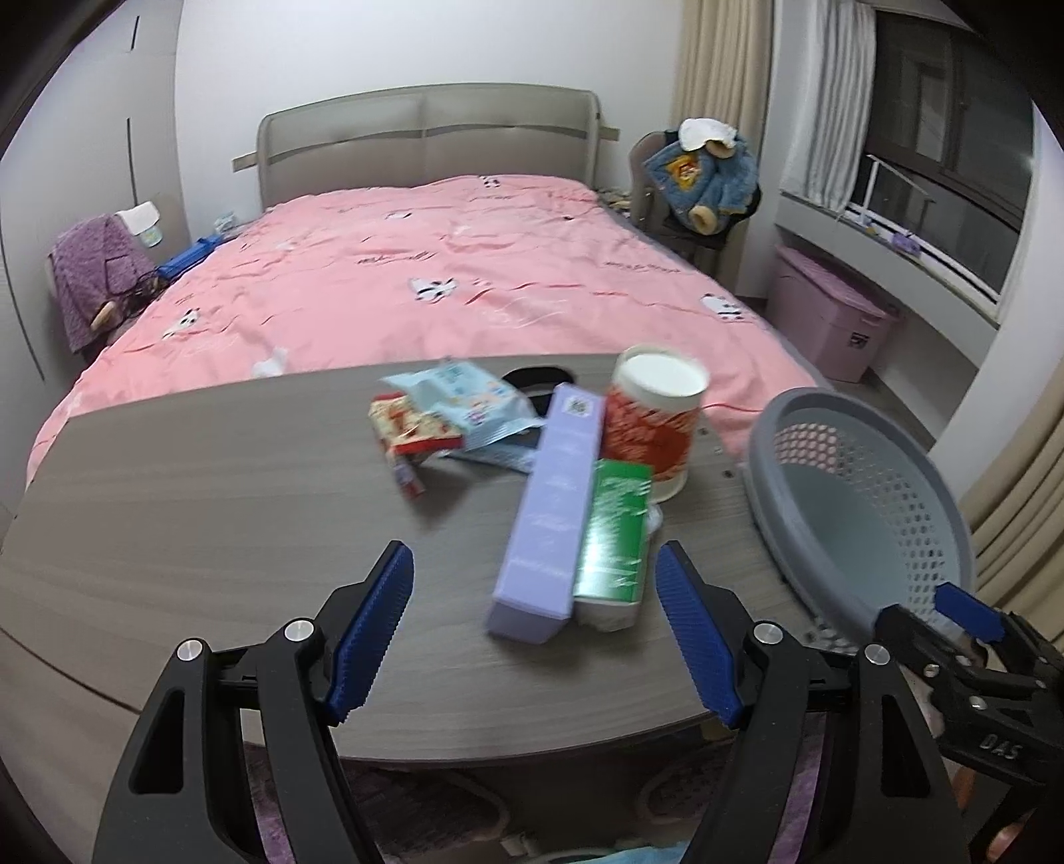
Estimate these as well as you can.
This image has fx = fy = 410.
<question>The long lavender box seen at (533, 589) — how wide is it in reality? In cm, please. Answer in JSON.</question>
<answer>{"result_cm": 3.1}</answer>
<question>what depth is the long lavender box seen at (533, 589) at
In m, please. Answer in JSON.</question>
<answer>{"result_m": 0.162}</answer>
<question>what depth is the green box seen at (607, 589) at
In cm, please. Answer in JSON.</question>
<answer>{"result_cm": 16.9}</answer>
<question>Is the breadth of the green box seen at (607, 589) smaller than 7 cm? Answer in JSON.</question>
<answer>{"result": true}</answer>
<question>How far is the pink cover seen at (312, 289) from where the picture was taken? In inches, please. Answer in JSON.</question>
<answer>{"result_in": 25.1}</answer>
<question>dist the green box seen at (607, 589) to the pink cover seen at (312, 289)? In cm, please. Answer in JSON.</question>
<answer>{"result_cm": 74.1}</answer>
